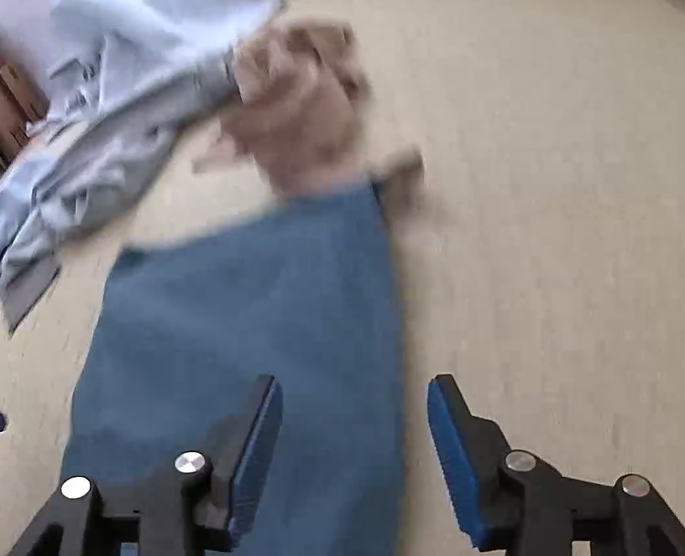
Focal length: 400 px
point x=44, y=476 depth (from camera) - 26.6 centimeters
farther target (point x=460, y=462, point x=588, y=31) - point x=588, y=31
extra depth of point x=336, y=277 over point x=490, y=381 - 4.8 centimeters
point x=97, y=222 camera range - 44.7 centimeters
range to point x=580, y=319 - 23.2 centimeters
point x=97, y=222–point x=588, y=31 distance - 78.1 centimeters
